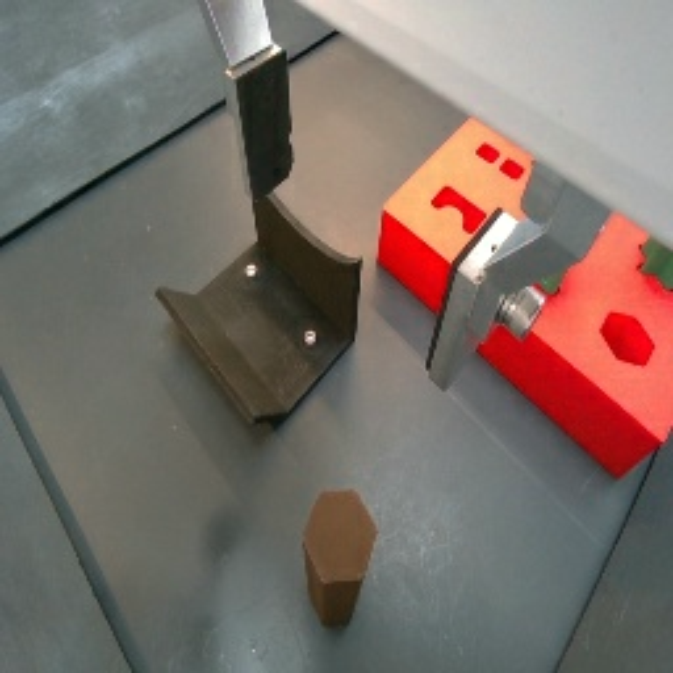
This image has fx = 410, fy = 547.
Could you estimate how far pixel (485, 132) is from the camera? Approx. 38 centimetres
How far into the scene is the peg @ (435, 237), counting from the camera? Approx. 32 centimetres
How much distance separates the camera from pixel (513, 450)? Approx. 30 centimetres
